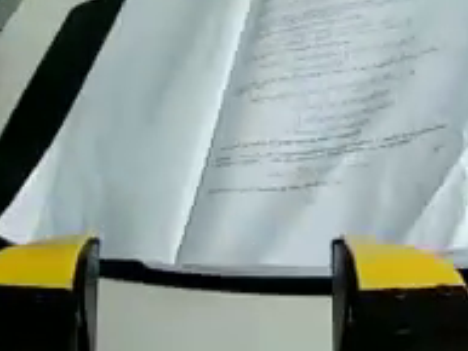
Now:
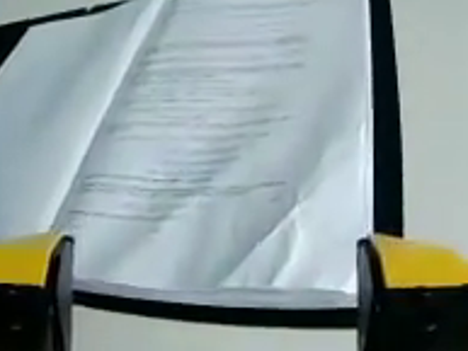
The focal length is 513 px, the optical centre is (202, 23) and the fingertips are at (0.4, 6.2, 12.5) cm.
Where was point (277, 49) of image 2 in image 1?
out of view
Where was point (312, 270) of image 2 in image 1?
out of view
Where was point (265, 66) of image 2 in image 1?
out of view
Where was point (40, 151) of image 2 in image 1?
[165, 127]
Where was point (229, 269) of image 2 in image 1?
[400, 233]
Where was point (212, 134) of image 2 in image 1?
[353, 80]
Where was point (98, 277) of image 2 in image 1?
[254, 260]
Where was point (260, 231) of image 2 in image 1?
[429, 184]
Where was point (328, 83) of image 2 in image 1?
out of view
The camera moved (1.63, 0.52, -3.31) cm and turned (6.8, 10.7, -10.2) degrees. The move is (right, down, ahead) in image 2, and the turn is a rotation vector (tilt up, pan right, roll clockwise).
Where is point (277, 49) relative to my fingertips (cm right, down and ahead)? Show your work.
Match in image 1: out of view, so can't triangulate
Depth ≈ 36.0 cm
Right of the camera = (x - centre x) * depth / focal length = (277 - 202) * 36.0 / 513 = 5.3 cm
Down from the camera = (y - centre y) * depth / focal length = (49 - 23) * 36.0 / 513 = 1.8 cm
Offset = (right, down, depth) - fingertips = (5.3, 1.8, 36.0) - (0.4, 6.2, 12.5) = (4.9, -4.4, 23.5) cm
Is that point where the fingertips would close? no
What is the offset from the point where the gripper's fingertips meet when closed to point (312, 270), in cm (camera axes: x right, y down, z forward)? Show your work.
Match in image 1: out of view, so can't triangulate
Depth ≈ 20.7 cm
Right of the camera ≈ 4.9 cm
Down from the camera ≈ 11.1 cm
Offset = (right, down, depth) - fingertips = (4.9, 11.1, 20.7) - (0.4, 6.2, 12.5) = (4.5, 4.9, 8.2) cm
Is that point where the fingertips would close? no
